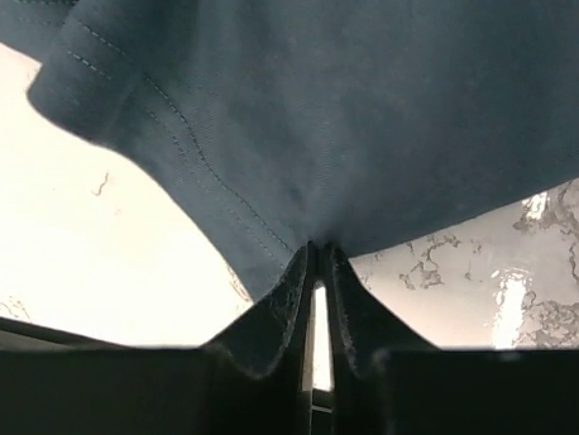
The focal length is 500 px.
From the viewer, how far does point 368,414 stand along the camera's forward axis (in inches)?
1.53

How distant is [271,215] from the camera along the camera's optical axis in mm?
150

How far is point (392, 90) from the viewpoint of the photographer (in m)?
0.117

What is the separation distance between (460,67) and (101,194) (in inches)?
4.91

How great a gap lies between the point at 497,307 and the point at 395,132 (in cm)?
6.2

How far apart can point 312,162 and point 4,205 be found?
5.11 inches

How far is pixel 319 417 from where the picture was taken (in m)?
0.092

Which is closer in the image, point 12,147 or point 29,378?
point 29,378

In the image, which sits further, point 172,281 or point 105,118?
point 172,281

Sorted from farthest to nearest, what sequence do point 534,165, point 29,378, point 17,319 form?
point 17,319 → point 534,165 → point 29,378

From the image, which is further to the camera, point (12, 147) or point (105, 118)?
point (12, 147)

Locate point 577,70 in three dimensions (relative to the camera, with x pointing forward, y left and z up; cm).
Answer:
(10.1, -6.3, 3.2)

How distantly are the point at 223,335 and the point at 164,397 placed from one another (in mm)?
55

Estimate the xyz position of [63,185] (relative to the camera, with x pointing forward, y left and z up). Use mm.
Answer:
(178, 78, 11)

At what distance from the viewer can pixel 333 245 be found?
0.142m

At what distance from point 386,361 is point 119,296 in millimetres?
183

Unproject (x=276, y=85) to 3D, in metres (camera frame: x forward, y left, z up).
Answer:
(0.130, 0.003, 0.035)

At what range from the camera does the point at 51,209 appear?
18.7cm

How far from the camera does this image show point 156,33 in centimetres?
13.2

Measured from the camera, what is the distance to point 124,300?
0.659 feet

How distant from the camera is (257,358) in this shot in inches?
2.86

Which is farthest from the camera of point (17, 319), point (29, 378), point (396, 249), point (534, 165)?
point (17, 319)

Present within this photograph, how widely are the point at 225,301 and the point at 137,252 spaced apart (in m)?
0.037
